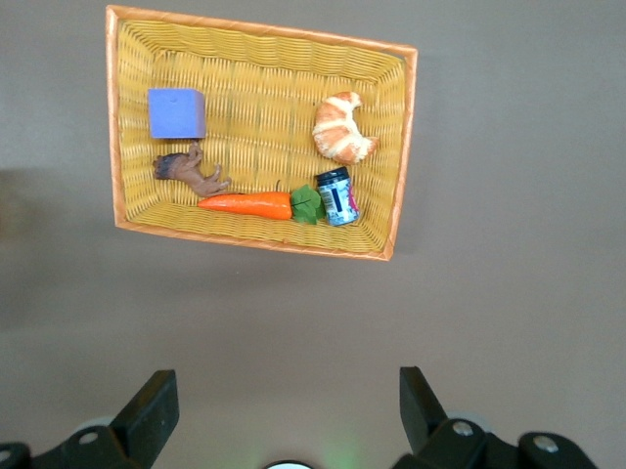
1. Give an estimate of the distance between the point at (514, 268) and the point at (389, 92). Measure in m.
0.341 m
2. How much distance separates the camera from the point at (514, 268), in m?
0.602 m
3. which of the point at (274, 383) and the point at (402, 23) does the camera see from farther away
The point at (274, 383)
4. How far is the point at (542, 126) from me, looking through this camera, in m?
0.557 m
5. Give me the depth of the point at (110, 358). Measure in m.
0.621 m
